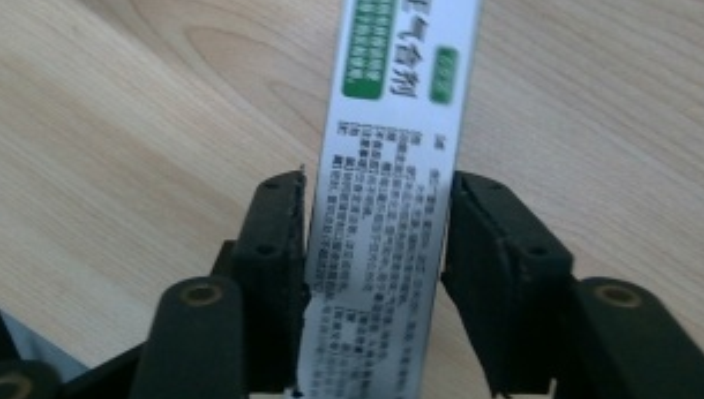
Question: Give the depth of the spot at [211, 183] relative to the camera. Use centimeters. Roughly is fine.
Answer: 20

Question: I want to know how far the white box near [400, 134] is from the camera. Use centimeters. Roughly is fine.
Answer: 10

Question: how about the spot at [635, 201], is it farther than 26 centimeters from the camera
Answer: No.

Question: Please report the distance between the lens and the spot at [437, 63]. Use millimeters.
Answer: 97

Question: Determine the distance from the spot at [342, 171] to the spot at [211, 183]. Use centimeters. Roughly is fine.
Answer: 11

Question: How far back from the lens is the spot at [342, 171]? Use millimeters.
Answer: 98

